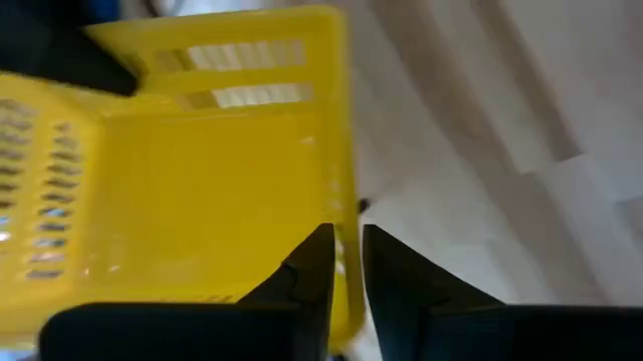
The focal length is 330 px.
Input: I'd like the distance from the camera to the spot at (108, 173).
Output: Approx. 181 millimeters.
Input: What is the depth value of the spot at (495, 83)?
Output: Approx. 253 millimeters.
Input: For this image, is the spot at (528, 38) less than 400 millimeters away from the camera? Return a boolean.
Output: True
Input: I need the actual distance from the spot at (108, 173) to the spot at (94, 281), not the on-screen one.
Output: Approx. 58 millimeters.
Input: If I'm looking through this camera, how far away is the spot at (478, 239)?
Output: Approx. 309 millimeters.
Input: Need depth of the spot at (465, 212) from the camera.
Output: Approx. 309 millimeters.
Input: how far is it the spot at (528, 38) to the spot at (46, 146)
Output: Approx. 306 millimeters.
